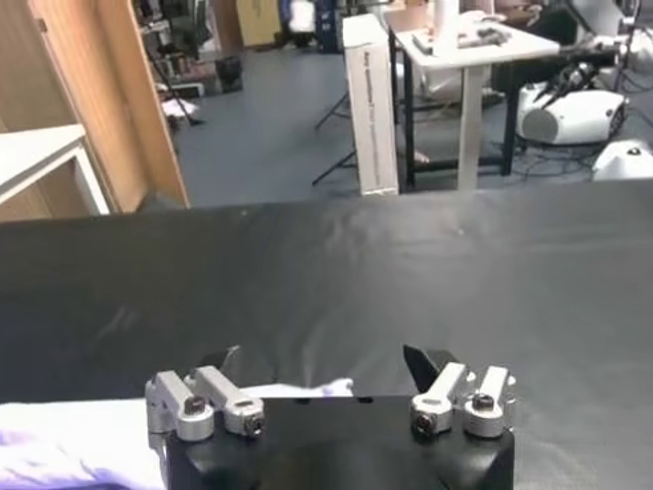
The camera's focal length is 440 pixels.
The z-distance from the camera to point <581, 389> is 31.8 centimetres.
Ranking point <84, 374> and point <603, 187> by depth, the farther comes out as point <603, 187>.
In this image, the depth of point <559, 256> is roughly 44.6 centimetres.
